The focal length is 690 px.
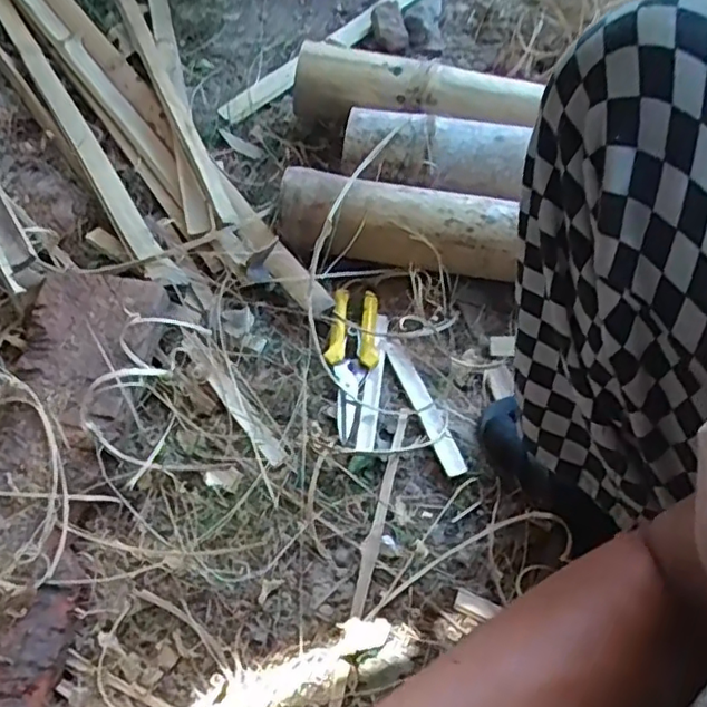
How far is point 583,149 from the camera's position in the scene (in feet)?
1.232

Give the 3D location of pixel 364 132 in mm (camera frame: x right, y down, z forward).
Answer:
(12, -240, 752)

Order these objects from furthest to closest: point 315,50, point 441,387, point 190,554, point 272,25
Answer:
point 272,25, point 315,50, point 441,387, point 190,554

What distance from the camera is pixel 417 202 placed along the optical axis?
72.0cm

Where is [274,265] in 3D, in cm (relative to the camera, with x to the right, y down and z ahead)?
(-8.3, -9.2, 73.0)

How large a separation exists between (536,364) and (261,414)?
274 mm

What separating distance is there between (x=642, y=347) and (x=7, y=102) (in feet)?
2.641

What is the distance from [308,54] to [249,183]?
0.160 metres

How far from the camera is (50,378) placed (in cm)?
61.7

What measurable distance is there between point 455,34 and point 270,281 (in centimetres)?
50.2

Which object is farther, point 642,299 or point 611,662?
point 642,299

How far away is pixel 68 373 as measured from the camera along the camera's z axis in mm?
619

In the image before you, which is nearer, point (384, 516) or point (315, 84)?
point (384, 516)

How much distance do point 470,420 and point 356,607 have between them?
0.218 metres

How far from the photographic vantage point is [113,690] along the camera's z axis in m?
0.552

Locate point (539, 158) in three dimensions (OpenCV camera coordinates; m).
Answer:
(0.113, -0.118, 0.420)

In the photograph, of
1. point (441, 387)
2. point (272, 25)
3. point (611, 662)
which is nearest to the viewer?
point (611, 662)

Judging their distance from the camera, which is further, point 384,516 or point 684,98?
point 384,516

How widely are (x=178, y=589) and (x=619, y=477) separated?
36.6 centimetres

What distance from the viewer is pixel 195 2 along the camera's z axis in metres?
0.956

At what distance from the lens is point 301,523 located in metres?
0.618

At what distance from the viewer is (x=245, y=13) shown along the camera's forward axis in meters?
0.954

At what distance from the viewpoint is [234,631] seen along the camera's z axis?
0.575 meters
